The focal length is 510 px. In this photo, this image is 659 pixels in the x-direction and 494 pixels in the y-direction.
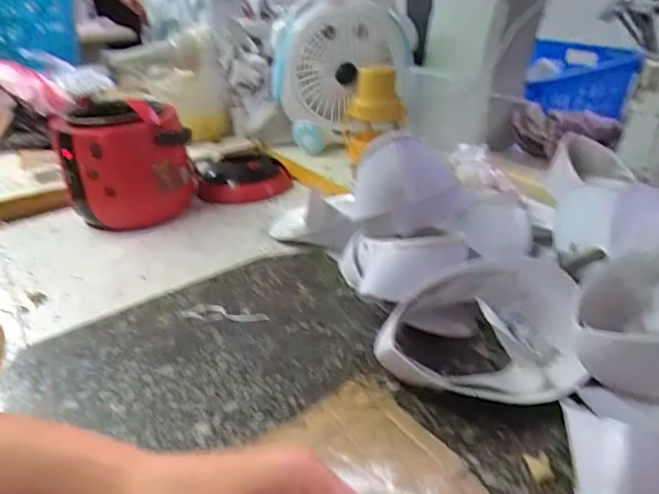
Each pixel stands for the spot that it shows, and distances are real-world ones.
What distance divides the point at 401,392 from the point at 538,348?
0.12 m

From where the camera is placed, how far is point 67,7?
1.20 metres

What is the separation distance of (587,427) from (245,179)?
64.0cm

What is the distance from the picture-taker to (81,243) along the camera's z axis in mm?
733

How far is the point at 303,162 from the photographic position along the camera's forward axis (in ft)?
3.02

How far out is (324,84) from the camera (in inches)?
35.93

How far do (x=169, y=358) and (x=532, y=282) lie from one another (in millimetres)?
339

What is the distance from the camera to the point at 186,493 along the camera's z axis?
0.615 feet

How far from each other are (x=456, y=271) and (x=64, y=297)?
1.529ft

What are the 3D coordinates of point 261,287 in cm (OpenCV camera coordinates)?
(-7.7, 4.6, 57.8)

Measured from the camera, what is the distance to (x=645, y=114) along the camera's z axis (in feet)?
2.29

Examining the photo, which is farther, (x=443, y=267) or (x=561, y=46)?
(x=561, y=46)

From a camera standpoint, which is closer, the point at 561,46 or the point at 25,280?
the point at 25,280

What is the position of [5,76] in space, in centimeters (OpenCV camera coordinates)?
(-66.6, -35.0, 104.7)

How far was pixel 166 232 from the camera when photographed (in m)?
0.76

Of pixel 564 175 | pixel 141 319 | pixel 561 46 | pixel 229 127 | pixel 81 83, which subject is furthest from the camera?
pixel 561 46

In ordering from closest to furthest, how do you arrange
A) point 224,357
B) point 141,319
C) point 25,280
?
point 224,357 < point 141,319 < point 25,280

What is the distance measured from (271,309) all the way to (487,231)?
0.24 m

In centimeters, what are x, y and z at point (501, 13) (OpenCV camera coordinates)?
(28.4, -38.5, 84.5)

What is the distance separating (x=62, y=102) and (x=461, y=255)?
0.98m

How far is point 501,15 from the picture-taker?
2.801 ft

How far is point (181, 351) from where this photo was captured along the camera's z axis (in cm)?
49.3

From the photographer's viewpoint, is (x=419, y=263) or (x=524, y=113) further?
(x=524, y=113)
